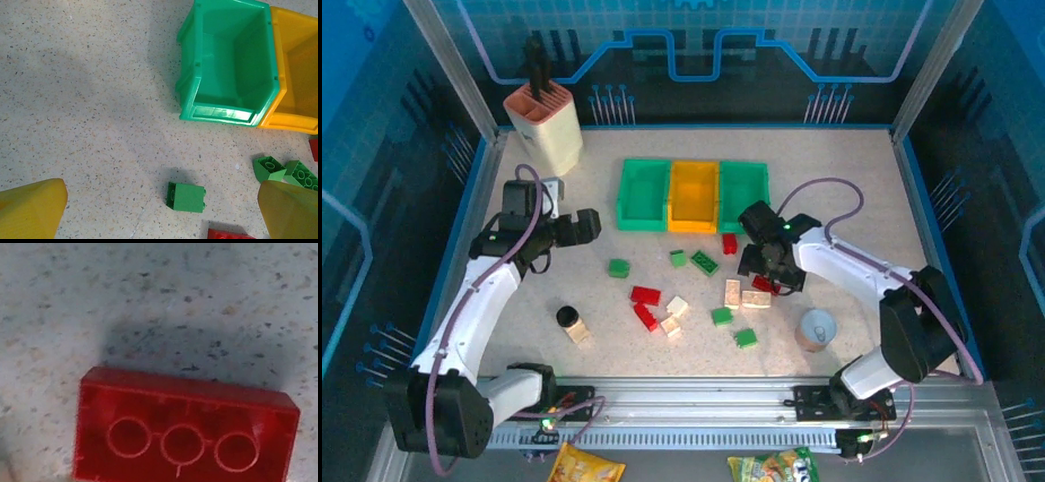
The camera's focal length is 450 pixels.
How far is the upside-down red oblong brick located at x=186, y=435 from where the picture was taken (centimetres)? 13.9
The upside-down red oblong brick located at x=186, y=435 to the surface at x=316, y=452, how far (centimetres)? 4.9
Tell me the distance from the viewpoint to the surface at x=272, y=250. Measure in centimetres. 14.1
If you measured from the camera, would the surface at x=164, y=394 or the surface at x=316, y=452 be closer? surface at x=164, y=394
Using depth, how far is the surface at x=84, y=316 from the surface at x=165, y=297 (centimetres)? 2.7
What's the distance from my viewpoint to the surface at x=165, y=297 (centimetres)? 14.6
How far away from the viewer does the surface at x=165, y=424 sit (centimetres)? 13.6
